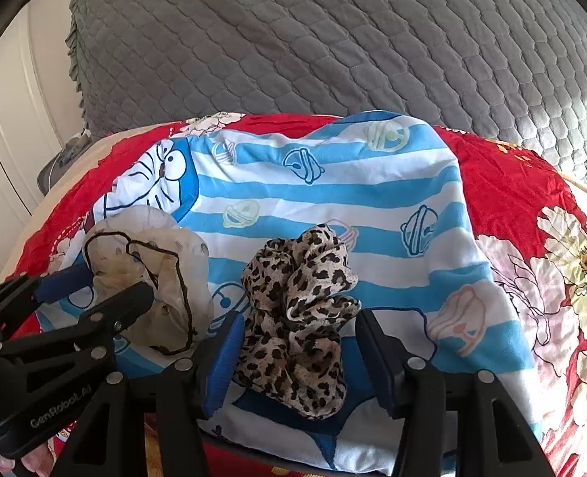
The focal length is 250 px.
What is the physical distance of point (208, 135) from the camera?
0.237m

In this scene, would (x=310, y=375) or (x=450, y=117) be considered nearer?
(x=310, y=375)

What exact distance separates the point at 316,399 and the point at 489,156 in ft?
1.049

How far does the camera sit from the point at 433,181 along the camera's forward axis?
163 mm

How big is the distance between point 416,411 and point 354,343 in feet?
0.262

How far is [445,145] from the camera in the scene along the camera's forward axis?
16.1 cm

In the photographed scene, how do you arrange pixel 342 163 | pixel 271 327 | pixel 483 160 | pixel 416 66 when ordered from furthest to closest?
pixel 416 66
pixel 483 160
pixel 342 163
pixel 271 327

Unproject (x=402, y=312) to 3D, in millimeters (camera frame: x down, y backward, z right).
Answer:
(44, -134, 66)

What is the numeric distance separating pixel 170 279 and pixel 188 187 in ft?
0.433

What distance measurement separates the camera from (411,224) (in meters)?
0.170

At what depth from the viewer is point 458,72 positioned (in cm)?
28.3

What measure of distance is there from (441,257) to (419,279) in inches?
0.99

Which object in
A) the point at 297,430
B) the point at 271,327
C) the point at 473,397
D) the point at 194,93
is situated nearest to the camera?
the point at 473,397

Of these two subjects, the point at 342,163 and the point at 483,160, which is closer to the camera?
the point at 342,163

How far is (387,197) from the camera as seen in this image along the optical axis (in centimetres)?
18.7

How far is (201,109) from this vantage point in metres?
0.435

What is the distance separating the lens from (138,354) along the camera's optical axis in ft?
0.425

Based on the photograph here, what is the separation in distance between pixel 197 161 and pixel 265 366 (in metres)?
0.216

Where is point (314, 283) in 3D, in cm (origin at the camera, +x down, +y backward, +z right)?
(2.0, -11.0, 1.0)

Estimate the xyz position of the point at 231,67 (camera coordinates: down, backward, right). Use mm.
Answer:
(-319, -373, -118)

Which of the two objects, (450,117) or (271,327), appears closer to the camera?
(271,327)

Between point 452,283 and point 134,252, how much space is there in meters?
0.188

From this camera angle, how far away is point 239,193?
23.0 cm
